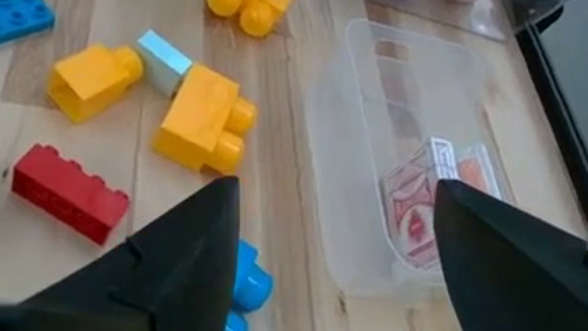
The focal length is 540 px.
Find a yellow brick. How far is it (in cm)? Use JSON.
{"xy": [90, 79], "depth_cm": 34.3}
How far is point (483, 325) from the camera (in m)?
0.085
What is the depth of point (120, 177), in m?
0.349
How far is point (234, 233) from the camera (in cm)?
9.6
